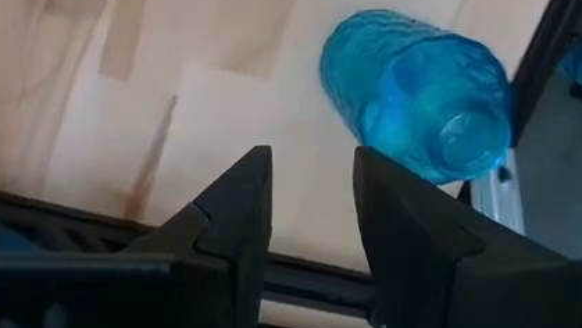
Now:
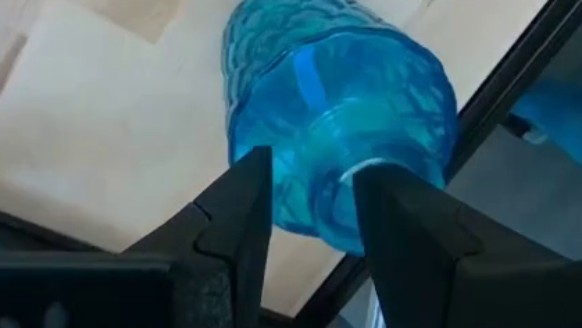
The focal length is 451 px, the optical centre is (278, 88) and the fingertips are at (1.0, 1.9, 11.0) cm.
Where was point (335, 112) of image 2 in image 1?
[424, 96]
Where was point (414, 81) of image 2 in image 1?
[472, 65]
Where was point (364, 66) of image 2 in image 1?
[436, 63]
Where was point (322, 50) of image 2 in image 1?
[408, 58]
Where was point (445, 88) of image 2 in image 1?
[495, 64]
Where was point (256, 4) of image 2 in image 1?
[344, 37]
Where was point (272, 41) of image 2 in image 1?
[371, 59]
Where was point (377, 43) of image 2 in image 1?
[442, 45]
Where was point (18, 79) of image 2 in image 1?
[175, 130]
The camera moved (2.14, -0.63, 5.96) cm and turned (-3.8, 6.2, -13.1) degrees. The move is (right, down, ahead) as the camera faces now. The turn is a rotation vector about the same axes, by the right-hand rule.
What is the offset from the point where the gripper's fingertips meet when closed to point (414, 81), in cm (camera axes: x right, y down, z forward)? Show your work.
Same point in image 1: (472, 65)
Lens distortion: small
Corrected for the turn = (472, 65) rotated by (3.8, -6.2, 13.1) degrees = (421, 74)
Shift in x = 421 - 414 = 7 px, too small to triangulate
Depth by eye ≈ 10.7 cm
Right of the camera = (x - centre x) * depth / focal length = (414 - 278) * 10.7 / 451 = 3.2 cm
Down from the camera = (y - centre y) * depth / focal length = (81 - 88) * 10.7 / 451 = -0.2 cm
From the fingertips = (right, down, depth) - fingertips = (3.2, -0.2, 10.7) - (1.0, 1.9, 11.0) = (2.2, -2.1, -0.3) cm
Would closing now pinch that exact spot? no
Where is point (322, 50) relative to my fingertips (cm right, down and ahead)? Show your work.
Same point in image 1: (408, 58)
Lens distortion: small
Corrected for the turn = (408, 58) rotated by (3.8, -6.2, 13.1) degrees = (364, 53)
Shift in x = 364 - 322 = 42 px
Pixels from centre = 364 - 278 = 86 px
Depth = (focal length * move right - pixels from centre * move ahead) / shift = (451 * 2.14 - 86 * 5.96) / 42 = (965.14 - 512.56) / 42 = 452.58 / 42 = 10.8 cm
Right of the camera = (x - centre x) * depth / focal length = (322 - 278) * 10.8 / 451 = 1.1 cm
Down from the camera = (y - centre y) * depth / focal length = (50 - 88) * 10.8 / 451 = -0.9 cm
From the fingertips = (right, down, depth) - fingertips = (1.1, -0.9, 10.8) - (1.0, 1.9, 11.0) = (0.1, -2.8, -0.2) cm
Would closing now pinch that exact spot? no
